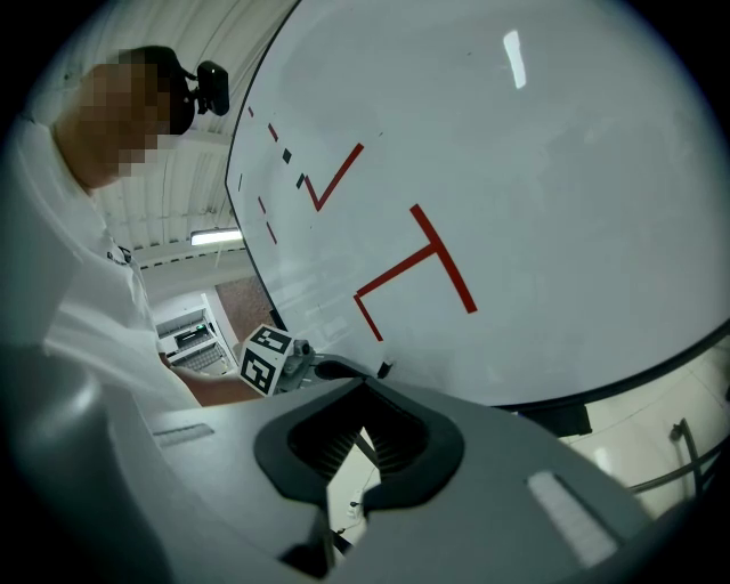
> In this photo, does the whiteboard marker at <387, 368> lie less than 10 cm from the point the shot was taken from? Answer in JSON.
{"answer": false}
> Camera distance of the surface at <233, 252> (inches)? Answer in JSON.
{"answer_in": 104.3}
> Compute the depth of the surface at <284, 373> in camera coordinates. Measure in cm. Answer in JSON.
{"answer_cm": 21.3}
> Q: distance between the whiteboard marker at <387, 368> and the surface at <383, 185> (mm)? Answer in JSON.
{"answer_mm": 227}
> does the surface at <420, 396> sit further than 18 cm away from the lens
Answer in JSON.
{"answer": false}
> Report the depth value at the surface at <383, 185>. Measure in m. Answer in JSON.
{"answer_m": 0.170}
